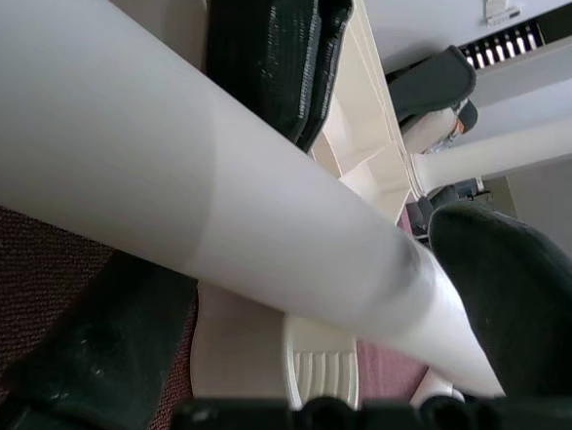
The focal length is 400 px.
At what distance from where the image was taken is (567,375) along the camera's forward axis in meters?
0.06

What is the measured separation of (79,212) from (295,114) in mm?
45

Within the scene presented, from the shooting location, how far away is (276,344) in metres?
0.12

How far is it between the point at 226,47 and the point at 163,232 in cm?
3.9

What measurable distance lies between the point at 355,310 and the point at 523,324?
0.03 meters

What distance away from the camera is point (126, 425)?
59 mm

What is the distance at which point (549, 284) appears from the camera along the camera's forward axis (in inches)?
2.66

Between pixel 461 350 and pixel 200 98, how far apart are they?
0.335 feet

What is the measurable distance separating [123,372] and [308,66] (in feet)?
0.21

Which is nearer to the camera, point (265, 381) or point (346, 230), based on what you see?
point (346, 230)

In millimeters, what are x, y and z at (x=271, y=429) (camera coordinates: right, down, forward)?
(-2, 34, 62)

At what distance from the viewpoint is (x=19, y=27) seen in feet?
0.15

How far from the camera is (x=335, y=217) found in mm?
76

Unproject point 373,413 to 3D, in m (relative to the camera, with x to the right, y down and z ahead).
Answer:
(0.013, 0.028, 0.057)

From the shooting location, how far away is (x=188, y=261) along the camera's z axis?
0.07 metres

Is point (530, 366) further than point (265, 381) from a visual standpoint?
No

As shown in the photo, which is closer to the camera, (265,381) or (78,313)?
(78,313)

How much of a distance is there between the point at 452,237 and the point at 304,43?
0.173 feet

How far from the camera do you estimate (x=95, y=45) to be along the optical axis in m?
0.05

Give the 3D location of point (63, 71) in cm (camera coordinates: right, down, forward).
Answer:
(-2.8, -1.8, 4.8)

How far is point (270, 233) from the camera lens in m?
0.07
